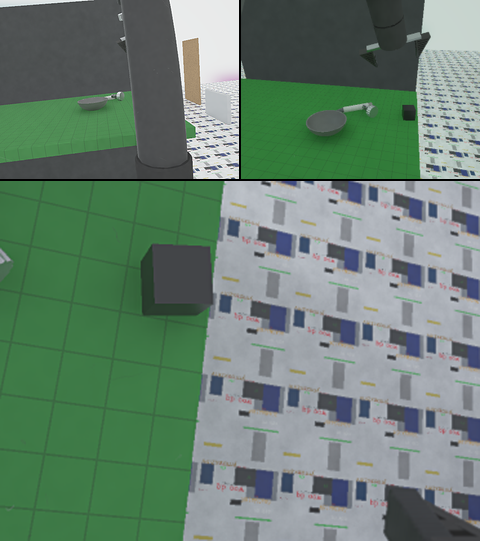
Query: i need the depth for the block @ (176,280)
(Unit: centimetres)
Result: 29.6
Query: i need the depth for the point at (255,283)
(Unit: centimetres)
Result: 115.2
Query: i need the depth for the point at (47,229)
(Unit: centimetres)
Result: 30.5
